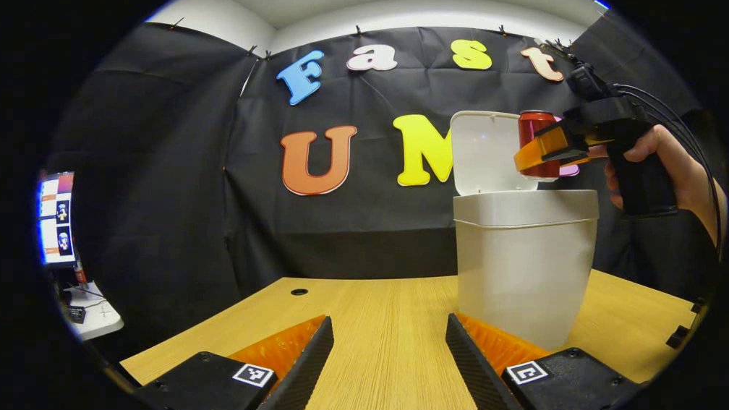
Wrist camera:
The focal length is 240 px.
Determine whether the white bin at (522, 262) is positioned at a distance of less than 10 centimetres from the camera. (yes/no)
no
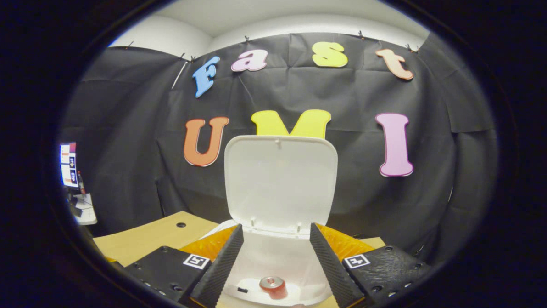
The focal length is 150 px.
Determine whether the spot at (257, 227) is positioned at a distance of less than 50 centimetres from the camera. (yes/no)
yes
